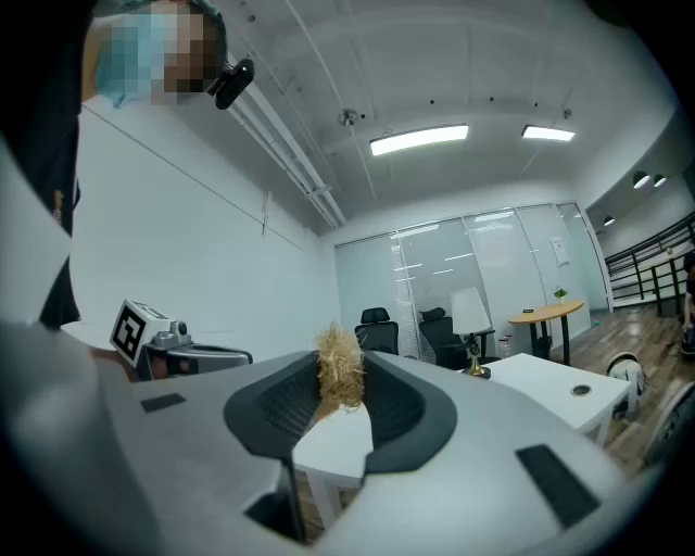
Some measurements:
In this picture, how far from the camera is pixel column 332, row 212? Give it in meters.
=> About 2.702 m from the camera.
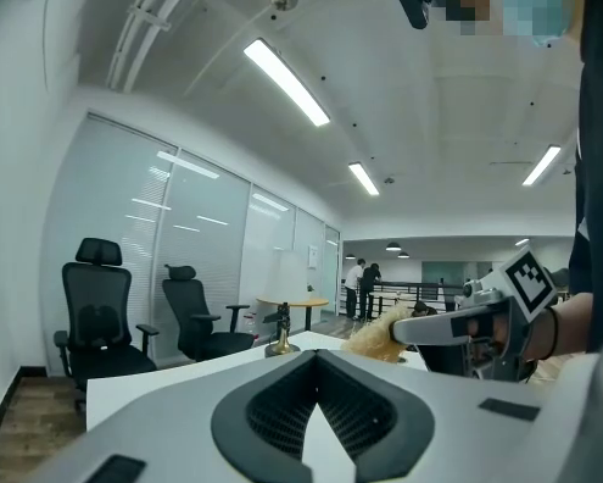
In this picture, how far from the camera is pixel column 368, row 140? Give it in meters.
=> About 3.298 m from the camera.
